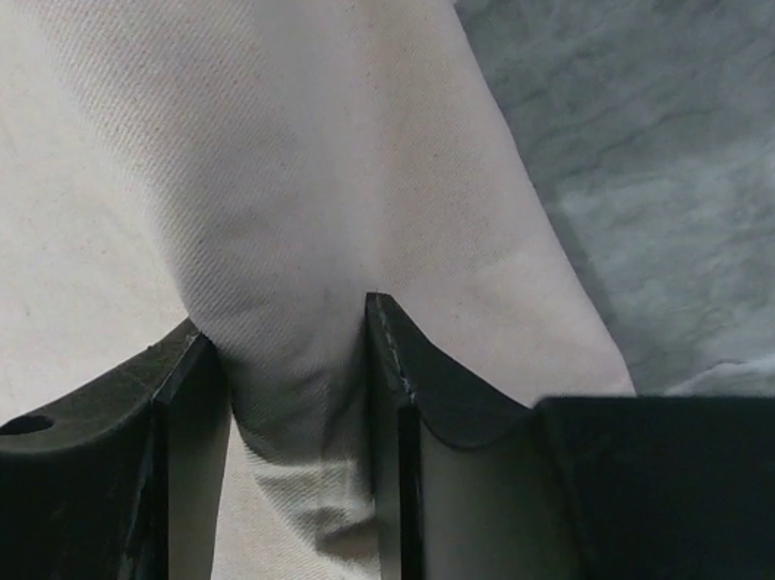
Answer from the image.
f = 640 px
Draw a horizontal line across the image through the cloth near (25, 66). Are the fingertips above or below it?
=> In the image, the fingertips are below the cloth near (25, 66).
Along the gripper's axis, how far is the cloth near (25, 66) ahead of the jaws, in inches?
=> Counting only the direction the gripper points, the cloth near (25, 66) is ahead of the jaw tips by 2.3 in.
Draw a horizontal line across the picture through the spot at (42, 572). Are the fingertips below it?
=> No.
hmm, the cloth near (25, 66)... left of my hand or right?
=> Relative to the gripper, the cloth near (25, 66) is on the left.
